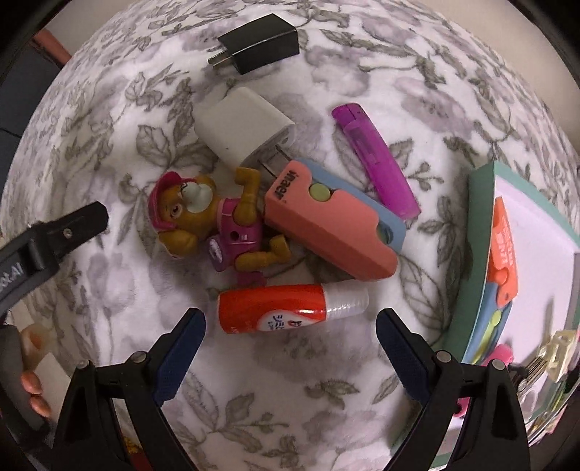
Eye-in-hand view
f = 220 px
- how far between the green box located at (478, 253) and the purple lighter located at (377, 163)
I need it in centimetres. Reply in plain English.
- Looks like 8.2 cm.
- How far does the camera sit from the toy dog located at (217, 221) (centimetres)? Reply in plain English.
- Looks like 10.0 cm.
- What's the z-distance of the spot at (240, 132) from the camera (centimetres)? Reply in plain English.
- 9.9 cm from the camera.
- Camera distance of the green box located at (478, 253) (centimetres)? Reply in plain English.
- 9.6 cm from the camera.
